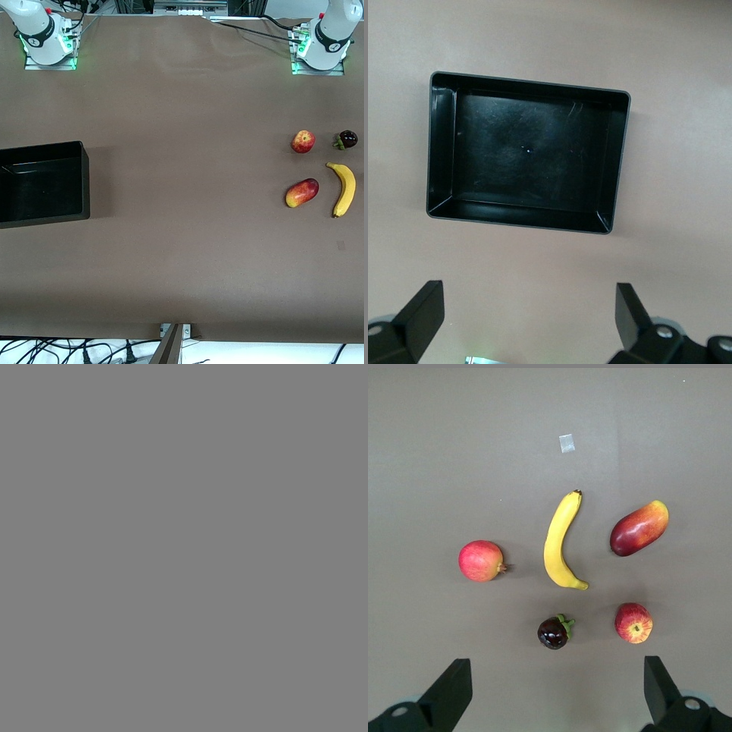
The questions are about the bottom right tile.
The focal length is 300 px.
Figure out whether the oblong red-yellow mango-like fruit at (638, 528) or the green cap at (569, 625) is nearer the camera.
Should be the oblong red-yellow mango-like fruit.
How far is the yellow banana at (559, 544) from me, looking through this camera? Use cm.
Depth: 53.6 centimeters.
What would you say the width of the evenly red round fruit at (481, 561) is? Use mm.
Looks like 78 millimeters.
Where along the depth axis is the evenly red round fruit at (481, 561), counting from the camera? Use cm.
About 51.5 centimeters.
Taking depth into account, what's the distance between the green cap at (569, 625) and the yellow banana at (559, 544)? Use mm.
About 167 millimeters.
